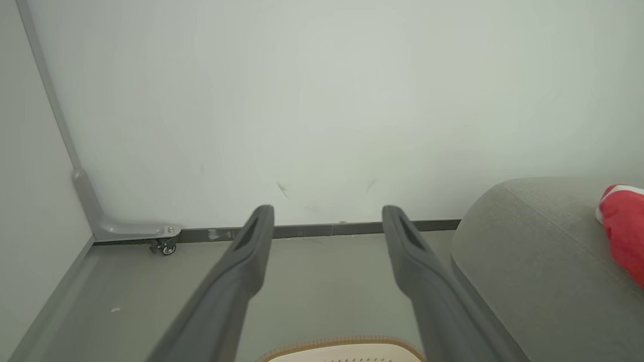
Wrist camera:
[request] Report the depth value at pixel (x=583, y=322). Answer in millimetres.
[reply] Roughly 366mm.
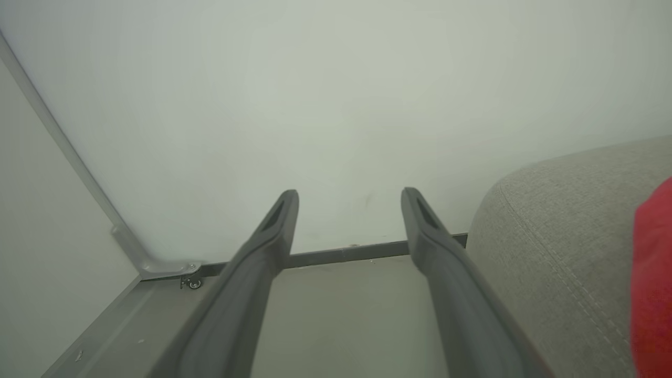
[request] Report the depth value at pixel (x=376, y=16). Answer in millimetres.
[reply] Roughly 443mm.
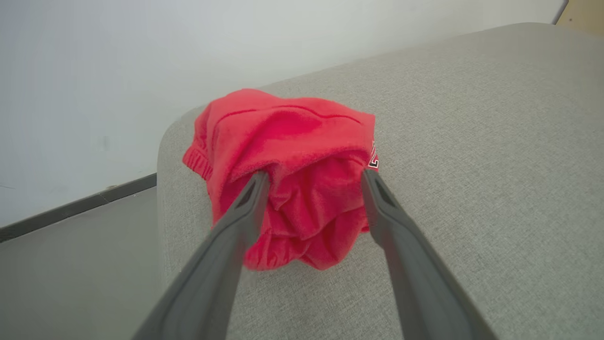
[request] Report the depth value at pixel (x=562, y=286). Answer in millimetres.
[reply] Roughly 168mm.
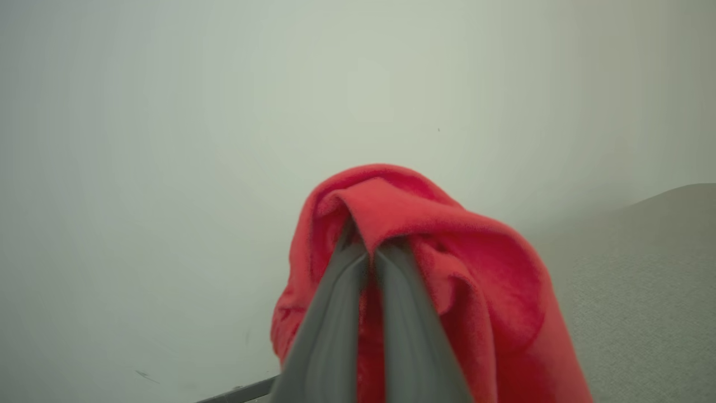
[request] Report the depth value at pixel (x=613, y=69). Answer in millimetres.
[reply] Roughly 737mm.
